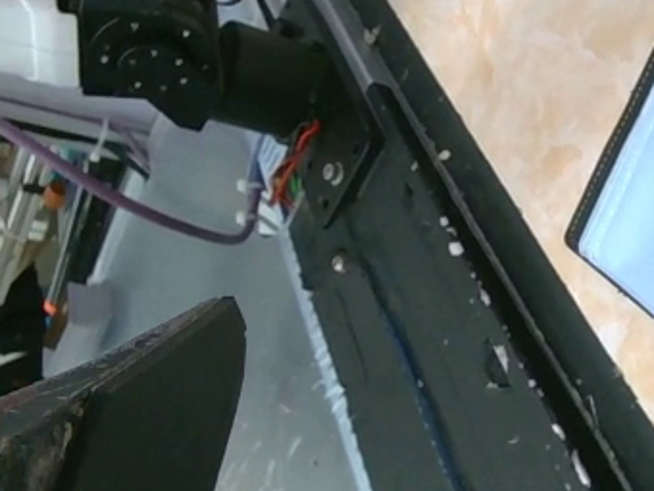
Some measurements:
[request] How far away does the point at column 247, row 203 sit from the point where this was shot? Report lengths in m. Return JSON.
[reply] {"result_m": 0.625}
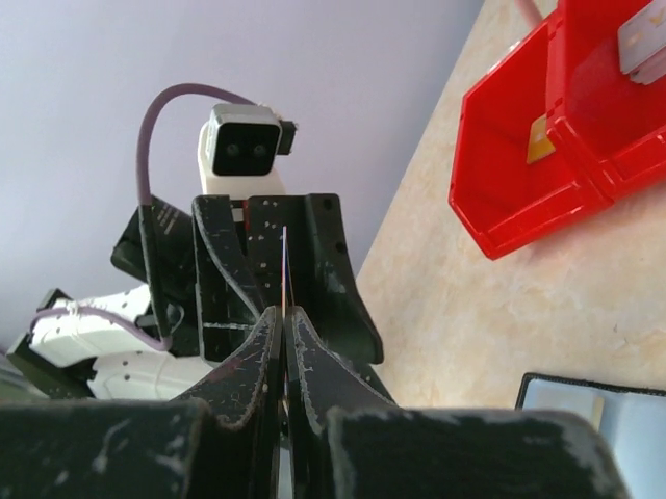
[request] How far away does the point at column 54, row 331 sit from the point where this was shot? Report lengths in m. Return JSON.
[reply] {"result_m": 0.462}
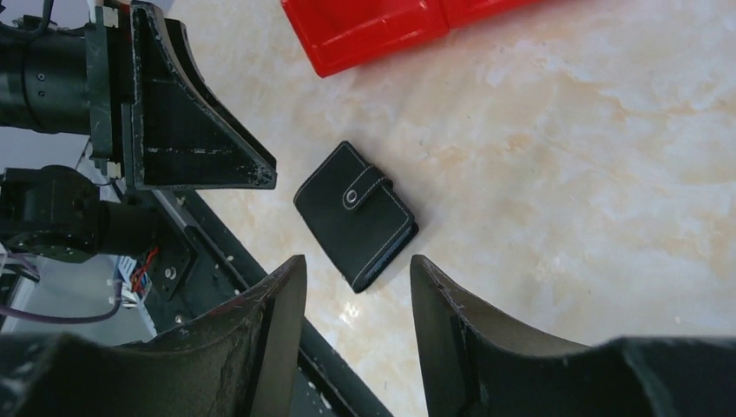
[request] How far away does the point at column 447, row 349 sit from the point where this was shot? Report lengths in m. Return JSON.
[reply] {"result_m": 0.085}
